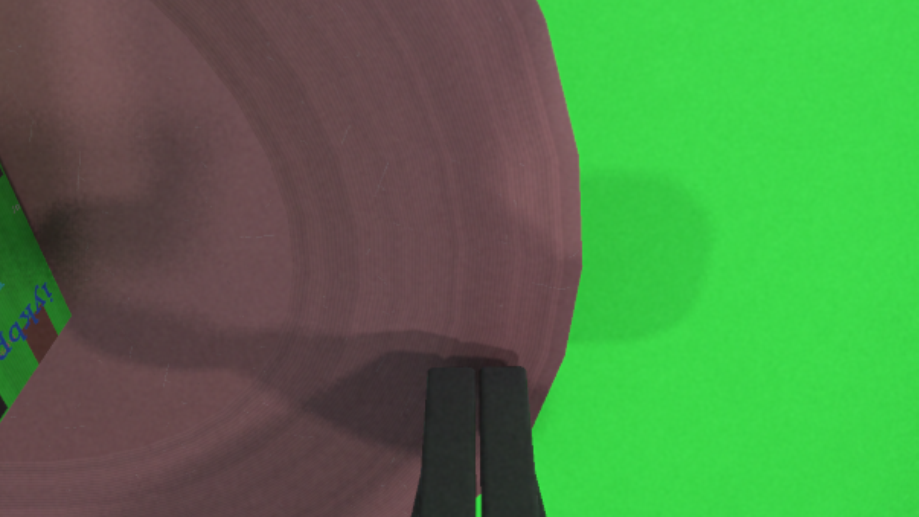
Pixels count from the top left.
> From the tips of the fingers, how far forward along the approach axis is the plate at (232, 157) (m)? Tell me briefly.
Something like 0.019 m.
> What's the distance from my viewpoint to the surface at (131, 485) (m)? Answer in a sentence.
Its depth is about 0.165 m.
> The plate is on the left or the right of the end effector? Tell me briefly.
left
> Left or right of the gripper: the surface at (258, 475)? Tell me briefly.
Hmm, left.
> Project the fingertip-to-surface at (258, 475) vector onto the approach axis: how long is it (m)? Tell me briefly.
0.013 m ahead.
